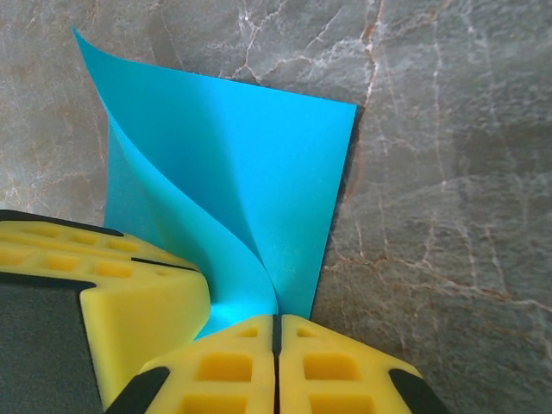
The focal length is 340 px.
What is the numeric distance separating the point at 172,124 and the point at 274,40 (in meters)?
0.038

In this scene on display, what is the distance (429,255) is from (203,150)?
0.063 meters

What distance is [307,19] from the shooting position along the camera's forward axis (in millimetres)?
76

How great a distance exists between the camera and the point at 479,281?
66 millimetres

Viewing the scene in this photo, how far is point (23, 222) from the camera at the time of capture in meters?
0.104

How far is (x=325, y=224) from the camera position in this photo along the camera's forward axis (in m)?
0.081

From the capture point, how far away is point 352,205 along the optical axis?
0.254 ft

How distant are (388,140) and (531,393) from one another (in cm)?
5.6

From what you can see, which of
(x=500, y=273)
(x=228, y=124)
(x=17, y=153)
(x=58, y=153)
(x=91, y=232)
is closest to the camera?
(x=500, y=273)

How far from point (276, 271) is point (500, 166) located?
56mm

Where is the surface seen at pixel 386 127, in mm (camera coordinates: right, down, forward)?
(22, -16, 70)

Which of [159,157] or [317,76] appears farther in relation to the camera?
[159,157]

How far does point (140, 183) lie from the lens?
113mm

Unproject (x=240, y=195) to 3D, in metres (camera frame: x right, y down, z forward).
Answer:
(-0.010, -0.002, 0.090)

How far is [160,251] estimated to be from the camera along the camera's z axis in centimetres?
11.3

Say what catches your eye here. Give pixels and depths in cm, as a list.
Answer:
- paper [251, 155]: 8.7 cm

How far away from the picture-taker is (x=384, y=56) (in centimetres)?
6.8
